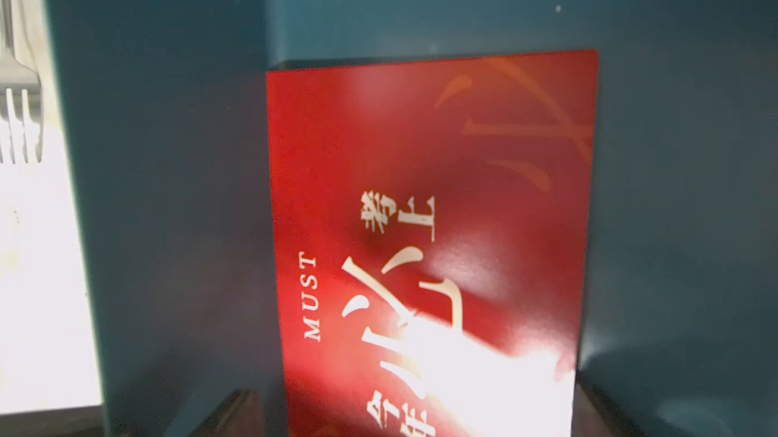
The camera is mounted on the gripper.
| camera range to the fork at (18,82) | 23.8 cm |
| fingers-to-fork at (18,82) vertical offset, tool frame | 2.9 cm up |
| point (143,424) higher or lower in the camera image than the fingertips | lower |
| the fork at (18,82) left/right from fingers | 24.7 cm left |
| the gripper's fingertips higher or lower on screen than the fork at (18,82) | lower |
